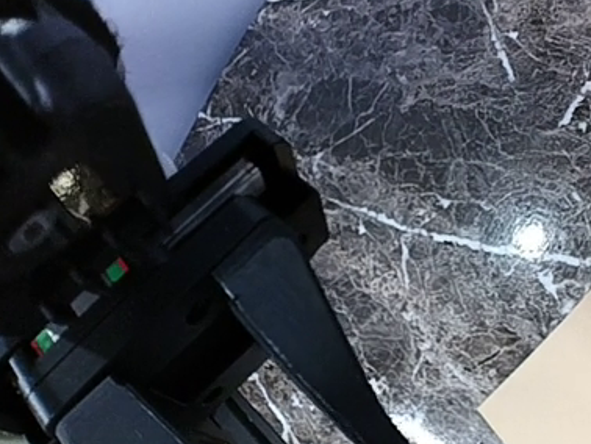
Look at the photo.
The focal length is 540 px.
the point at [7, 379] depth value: 113 mm
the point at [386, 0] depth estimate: 466 mm
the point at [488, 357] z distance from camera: 307 mm
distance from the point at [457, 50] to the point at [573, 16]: 97 mm
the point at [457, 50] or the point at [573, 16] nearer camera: The point at [573, 16]
